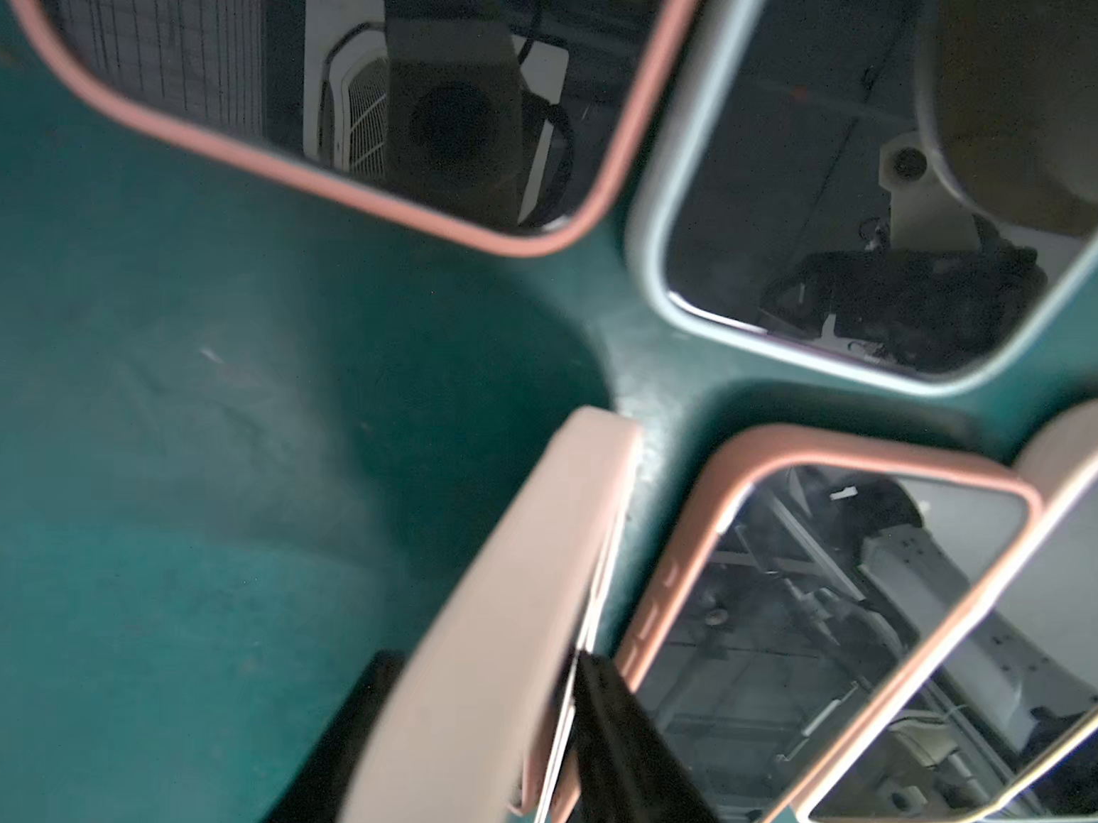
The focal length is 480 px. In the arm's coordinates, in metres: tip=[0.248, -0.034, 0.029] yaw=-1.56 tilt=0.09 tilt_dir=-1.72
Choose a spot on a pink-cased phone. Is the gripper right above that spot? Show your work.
Pink-cased phone: pixel (763, 451)
Going straight down, the gripper lands at: (484, 592)
Offset right in the picture ≈ 0.054 m
Offset up in the picture ≈ 0.038 m
Picture right, in the arm's axes = (cos(yaw), sin(yaw)) = (cos(-1.56), sin(-1.56)) = (0.011, -1.000)
Picture up, in the arm's axes = (-sin(yaw), cos(yaw)) = (1.000, 0.011)
Move = offset right × picture right + offset up × picture up = 0.054 × (0.011, -1.000) + 0.038 × (1.000, 0.011) = (0.039, -0.054) m
New position = tip + move = (0.248, -0.034) + (0.039, -0.054) = (0.287, -0.088) m
Distance to move = √(0.039² + (-0.054)²) = 0.067 m
Lined up (within 0.02 m)? 0.067 ≥ 0.02, so no
